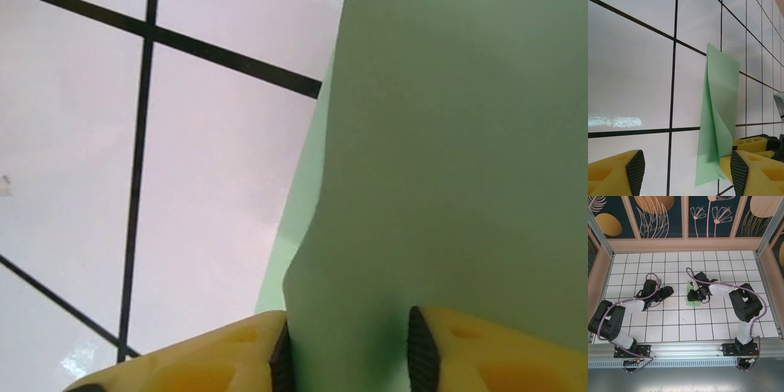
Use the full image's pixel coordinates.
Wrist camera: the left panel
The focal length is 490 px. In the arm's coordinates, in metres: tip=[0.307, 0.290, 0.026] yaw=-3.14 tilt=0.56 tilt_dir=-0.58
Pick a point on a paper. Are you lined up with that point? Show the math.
Paper: pixel (545, 86)
Going straight down, the gripper lands at: (377, 311)
Error right in the picture ≈ 0.030 m
Error up in the picture ≈ 0.046 m
Picture right, in the arm's axes = (cos(yaw), sin(yaw)) = (cos(-3.14), sin(-3.14)) = (-1.000, -0.002)
Picture up, in the arm's axes = (-sin(yaw), cos(yaw)) = (0.002, -1.000)
Move = error right × picture right + error up × picture up = 0.030 × (-1.000, -0.002) + 0.046 × (0.002, -1.000) = (-0.030, -0.046) m
Target = tip + move = (0.307, 0.290) + (-0.030, -0.046) = (0.277, 0.244) m
Distance to move = √((-0.030)² + (-0.046)²) = 0.055 m
Lined up (within 0.02 m)? 0.055 ≥ 0.02, so no
